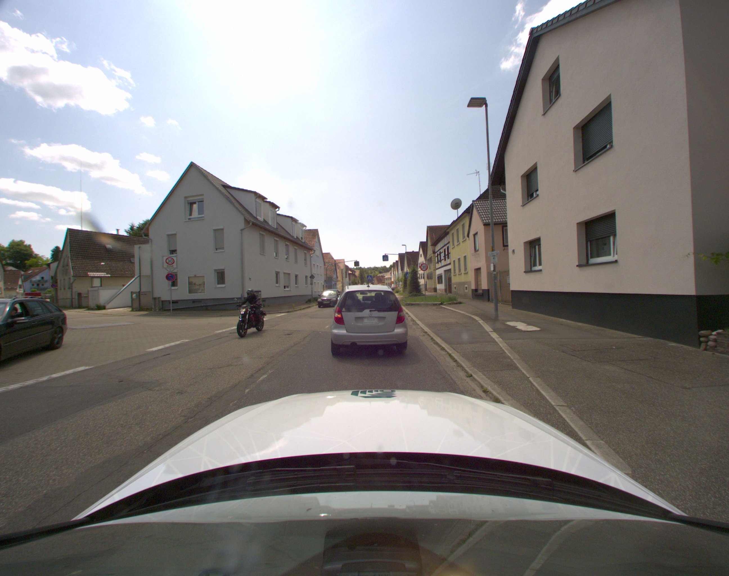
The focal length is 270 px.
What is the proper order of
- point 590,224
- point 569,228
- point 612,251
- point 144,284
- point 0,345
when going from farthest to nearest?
point 144,284 > point 569,228 > point 590,224 > point 612,251 > point 0,345

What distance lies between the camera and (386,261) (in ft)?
130

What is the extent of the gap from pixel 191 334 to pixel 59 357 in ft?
10.9

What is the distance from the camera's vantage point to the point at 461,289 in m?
26.3

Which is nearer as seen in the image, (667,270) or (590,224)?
(667,270)

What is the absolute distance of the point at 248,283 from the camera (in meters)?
20.3

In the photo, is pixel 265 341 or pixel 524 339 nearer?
pixel 524 339

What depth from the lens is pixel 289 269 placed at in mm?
28290

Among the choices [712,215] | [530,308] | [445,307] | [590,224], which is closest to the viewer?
[712,215]

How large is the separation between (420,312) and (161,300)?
66.8 feet

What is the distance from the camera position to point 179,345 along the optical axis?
7671 millimetres

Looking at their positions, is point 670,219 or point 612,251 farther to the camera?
point 612,251

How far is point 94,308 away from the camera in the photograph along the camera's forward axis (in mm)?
27398

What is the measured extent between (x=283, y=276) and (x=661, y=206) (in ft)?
83.8

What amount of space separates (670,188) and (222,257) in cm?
2263

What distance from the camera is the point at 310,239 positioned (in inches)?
1528

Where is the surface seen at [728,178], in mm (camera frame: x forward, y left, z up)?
(4958, -6519, 1939)

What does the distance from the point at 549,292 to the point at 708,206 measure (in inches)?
203

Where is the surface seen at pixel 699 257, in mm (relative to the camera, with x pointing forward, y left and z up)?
(4862, -5888, 516)

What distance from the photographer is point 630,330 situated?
6.39 meters

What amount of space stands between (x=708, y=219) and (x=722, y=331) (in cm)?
202

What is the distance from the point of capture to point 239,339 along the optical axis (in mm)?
8287

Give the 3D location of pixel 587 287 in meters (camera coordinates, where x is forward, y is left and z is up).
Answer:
(7.77, -6.20, -0.03)
